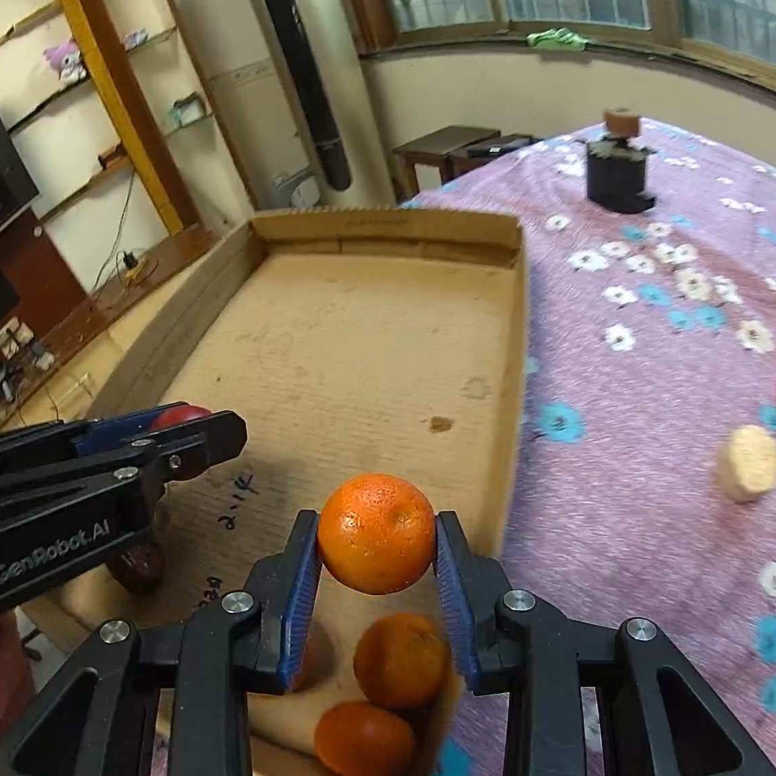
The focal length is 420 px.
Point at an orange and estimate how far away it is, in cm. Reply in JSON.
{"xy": [376, 524], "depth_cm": 10.4}
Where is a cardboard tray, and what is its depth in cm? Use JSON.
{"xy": [364, 341], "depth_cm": 23.5}
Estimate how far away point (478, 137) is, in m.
1.255
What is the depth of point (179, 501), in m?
0.188
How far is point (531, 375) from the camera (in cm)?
20.6
